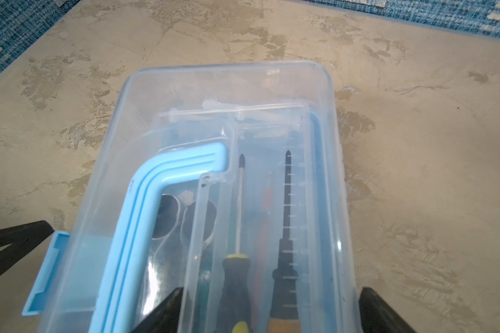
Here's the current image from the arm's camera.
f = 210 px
Query: Sideways move to line up with the blue latch, please. Use inches. Use a full sentence.
Result: I need to move sideways to line up with the blue latch, and the move is 6 inches to the left.
Query: How far away does the blue latch sit from the point where this was shot? Use inches. Use a full sentence.
Result: The distance from the camera to the blue latch is 5 inches.
